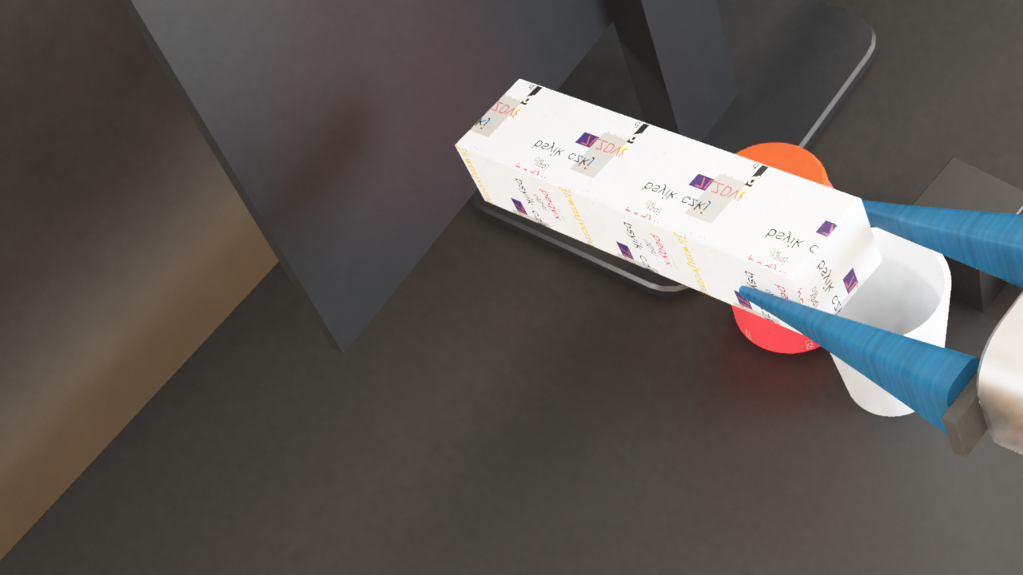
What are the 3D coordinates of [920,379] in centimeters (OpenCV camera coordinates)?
(14.0, 3.2, 65.3)

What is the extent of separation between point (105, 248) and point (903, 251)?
1.520 feet

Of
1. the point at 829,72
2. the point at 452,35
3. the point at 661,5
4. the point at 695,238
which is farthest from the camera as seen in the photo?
the point at 829,72

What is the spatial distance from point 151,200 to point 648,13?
32.5 centimetres

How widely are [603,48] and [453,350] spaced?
0.722 feet

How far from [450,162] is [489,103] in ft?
0.12

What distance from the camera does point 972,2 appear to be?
1.13 metres

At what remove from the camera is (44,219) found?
107.0 cm

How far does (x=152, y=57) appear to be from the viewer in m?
1.08

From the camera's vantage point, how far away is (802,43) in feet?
3.70

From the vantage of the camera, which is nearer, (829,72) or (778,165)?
(778,165)

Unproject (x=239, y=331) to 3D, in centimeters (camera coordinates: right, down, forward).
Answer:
(-16.0, 2.6, 112.5)

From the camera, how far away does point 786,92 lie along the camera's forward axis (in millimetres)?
1110

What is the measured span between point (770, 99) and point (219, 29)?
0.42 m

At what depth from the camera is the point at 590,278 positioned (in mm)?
1082

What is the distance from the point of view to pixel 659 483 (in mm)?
997

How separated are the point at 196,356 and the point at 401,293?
0.13 meters

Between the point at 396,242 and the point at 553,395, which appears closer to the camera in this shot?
the point at 396,242

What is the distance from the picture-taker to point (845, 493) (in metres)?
0.97

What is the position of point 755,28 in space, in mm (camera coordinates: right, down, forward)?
(146, -155, 1144)

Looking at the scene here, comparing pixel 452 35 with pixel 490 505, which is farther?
pixel 490 505

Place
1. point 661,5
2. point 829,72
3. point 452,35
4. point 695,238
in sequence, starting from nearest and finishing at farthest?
point 695,238 → point 452,35 → point 661,5 → point 829,72

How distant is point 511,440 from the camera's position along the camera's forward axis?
40.73 inches
